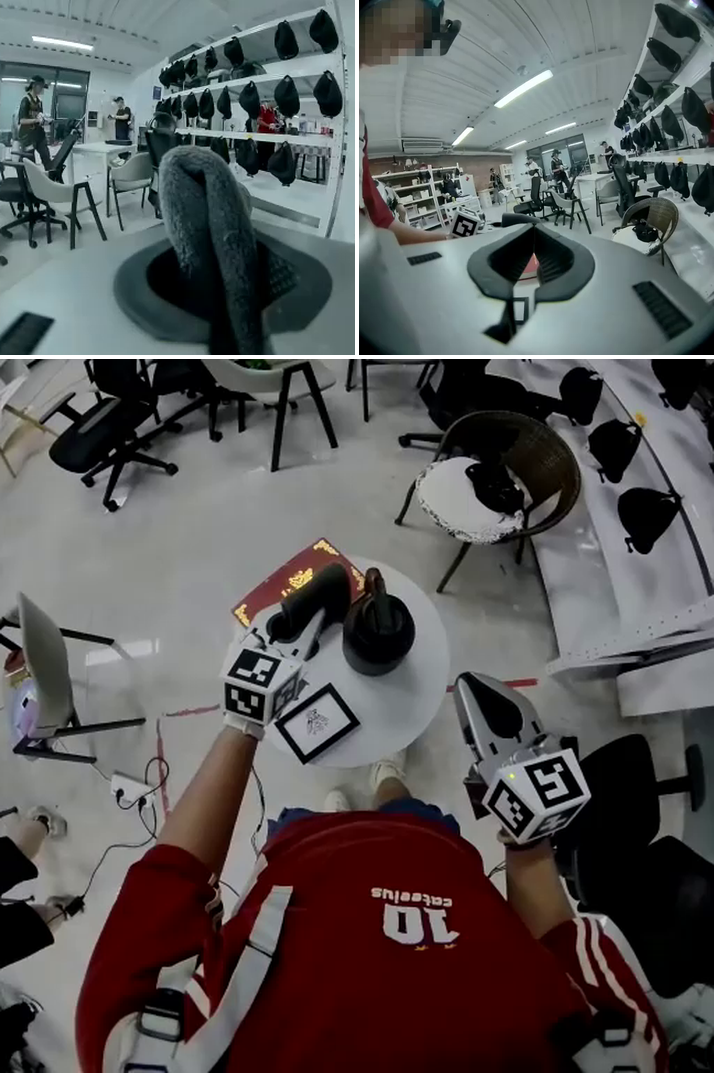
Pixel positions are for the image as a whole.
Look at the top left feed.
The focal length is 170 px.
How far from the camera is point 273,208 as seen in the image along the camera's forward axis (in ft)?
5.51

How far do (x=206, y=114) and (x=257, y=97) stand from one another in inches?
19.68

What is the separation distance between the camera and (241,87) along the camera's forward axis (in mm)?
1122

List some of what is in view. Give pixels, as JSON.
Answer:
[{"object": "cloth", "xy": [211, 233]}]

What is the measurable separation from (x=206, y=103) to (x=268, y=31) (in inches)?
30.86

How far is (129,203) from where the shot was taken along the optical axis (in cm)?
239.1

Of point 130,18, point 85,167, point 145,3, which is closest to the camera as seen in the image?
point 145,3

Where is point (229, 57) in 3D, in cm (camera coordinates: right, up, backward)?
(37.1, 93.1, -103.2)

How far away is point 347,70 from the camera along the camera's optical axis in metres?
0.65

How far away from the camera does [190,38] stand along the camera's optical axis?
241.5cm

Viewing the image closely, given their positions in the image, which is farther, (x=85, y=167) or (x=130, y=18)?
(x=85, y=167)

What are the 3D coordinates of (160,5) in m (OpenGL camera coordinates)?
(-0.420, 2.500, -1.709)

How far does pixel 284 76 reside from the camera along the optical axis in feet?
2.50

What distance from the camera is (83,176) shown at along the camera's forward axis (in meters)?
3.17

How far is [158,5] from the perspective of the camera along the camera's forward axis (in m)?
1.71

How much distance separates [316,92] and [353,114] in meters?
0.58

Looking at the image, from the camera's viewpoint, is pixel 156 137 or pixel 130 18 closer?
pixel 156 137

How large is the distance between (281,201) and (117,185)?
146.5 centimetres
